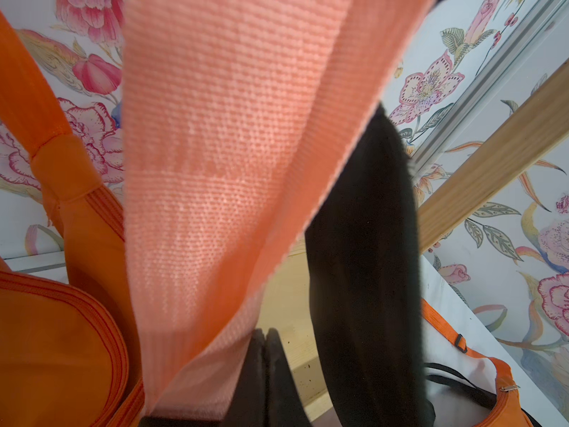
The point at (478, 31) — depth? A rough figure will do. 0.47 m
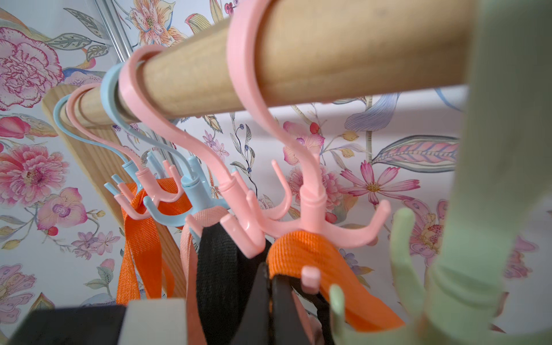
The point at (389, 105) — depth? A rough figure will do. 0.25 m
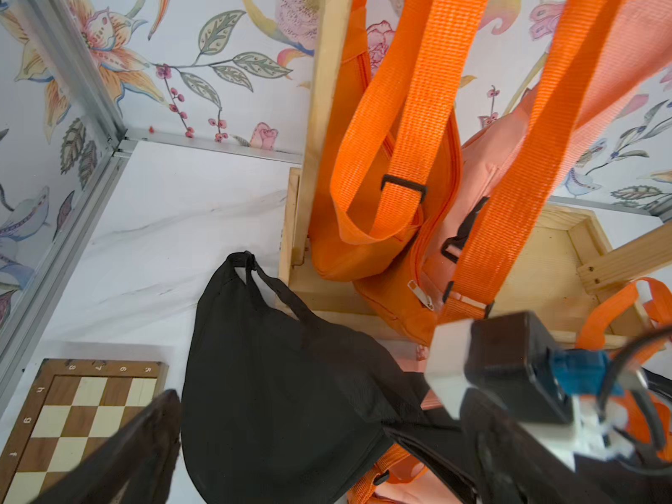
The point at (3, 133) — depth? A rough figure will do. 0.33 m
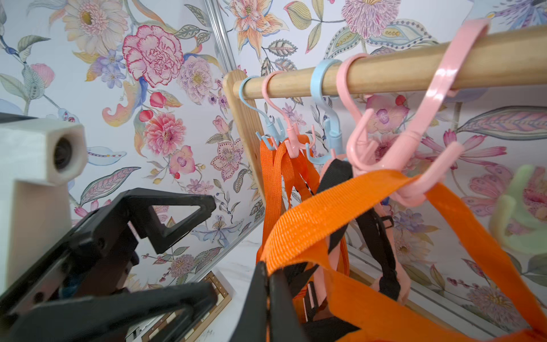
The point at (123, 263) — depth? A rough figure will do. 0.16 m
